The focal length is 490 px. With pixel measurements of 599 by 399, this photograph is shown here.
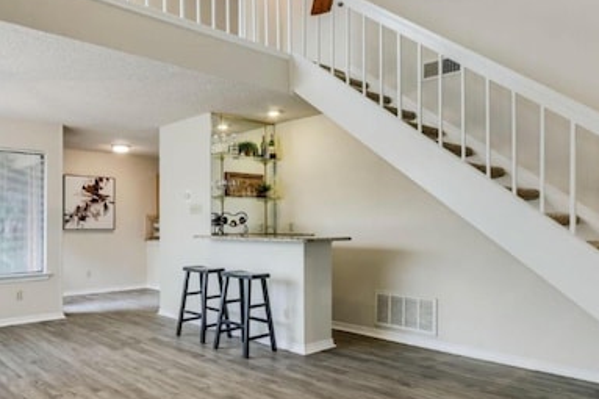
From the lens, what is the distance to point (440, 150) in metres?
3.64

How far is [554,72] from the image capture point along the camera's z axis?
168 inches

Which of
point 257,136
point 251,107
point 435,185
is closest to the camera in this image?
point 435,185

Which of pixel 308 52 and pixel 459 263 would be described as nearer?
pixel 459 263

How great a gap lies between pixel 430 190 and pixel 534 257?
83 cm

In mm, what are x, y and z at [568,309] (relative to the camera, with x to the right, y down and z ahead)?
(2164, 896, 4226)

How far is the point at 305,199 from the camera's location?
614 cm

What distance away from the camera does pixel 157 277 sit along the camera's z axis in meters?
8.93

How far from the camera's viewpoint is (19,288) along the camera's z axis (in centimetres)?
570

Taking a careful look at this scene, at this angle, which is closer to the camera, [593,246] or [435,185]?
[593,246]

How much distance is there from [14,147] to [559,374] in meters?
6.16

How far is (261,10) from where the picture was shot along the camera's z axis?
6120 mm

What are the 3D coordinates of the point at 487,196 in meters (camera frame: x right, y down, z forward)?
(1.23, -0.02, 3.41)

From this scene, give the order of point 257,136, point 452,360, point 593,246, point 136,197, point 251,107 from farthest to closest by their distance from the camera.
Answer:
point 136,197 → point 257,136 → point 251,107 → point 452,360 → point 593,246

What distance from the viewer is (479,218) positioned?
3.45m

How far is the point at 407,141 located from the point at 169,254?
3.62 metres

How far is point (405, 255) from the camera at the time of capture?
5226 millimetres

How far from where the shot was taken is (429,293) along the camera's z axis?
5032 millimetres

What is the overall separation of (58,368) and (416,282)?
348cm

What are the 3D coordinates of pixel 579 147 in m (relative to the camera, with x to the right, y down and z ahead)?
(2.16, -0.40, 4.10)

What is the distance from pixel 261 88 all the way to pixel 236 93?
0.30 meters

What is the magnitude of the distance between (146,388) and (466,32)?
417cm

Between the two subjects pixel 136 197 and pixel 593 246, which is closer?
pixel 593 246
